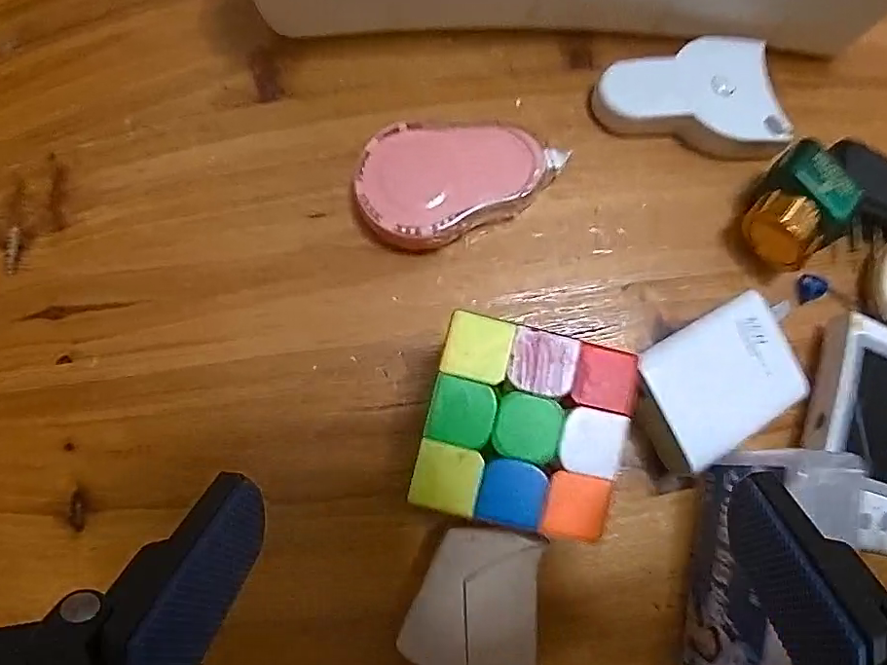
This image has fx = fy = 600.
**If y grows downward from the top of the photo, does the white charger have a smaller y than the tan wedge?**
Yes.

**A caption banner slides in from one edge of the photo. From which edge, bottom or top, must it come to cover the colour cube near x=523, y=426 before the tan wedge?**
Top.

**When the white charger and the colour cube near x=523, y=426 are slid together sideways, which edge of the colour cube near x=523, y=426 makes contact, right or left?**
Right.

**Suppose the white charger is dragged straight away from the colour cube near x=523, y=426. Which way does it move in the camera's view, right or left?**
Right.

